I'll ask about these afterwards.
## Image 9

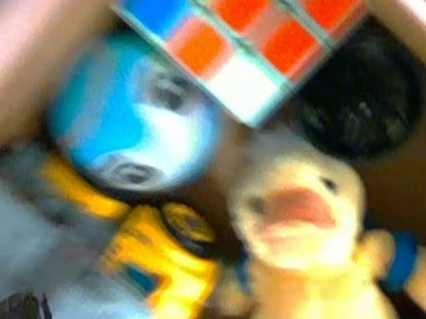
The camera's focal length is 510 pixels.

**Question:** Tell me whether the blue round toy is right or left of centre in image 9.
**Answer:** left

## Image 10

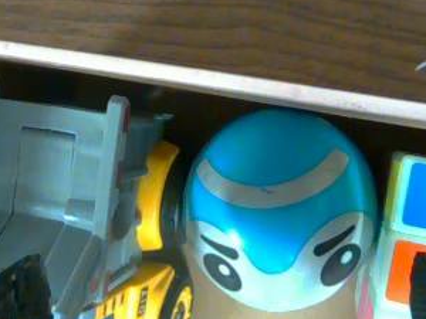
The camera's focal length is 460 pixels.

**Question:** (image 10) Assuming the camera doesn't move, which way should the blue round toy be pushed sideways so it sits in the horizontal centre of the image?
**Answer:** left

